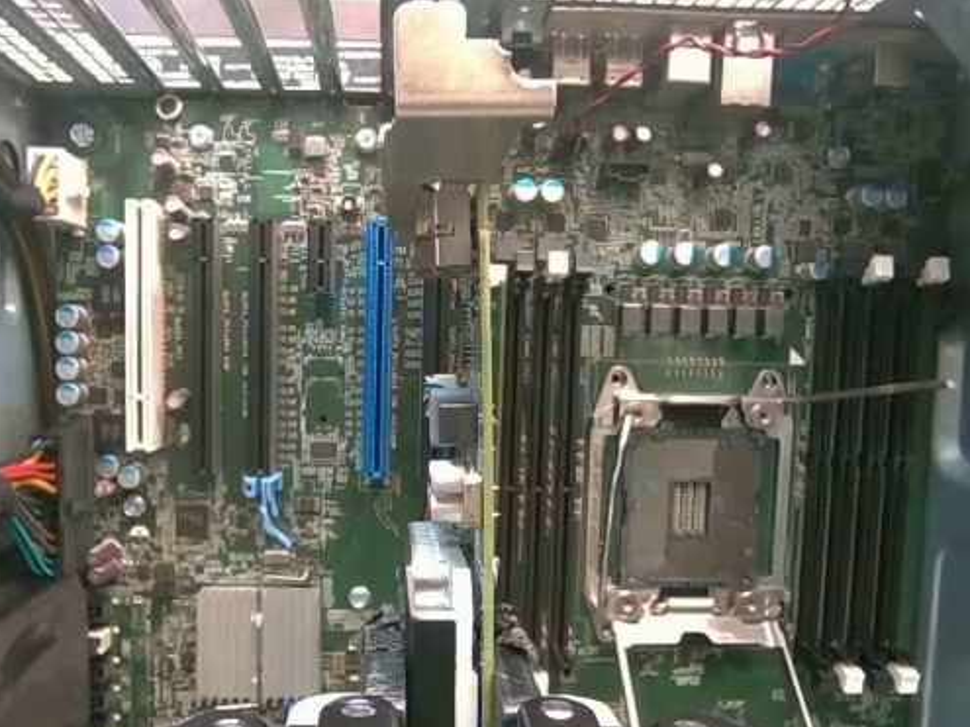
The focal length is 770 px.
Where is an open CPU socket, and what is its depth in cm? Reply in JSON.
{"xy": [694, 502], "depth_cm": 28.4}
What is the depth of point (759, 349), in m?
0.282
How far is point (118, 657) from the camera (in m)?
0.284
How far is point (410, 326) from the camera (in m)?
0.277
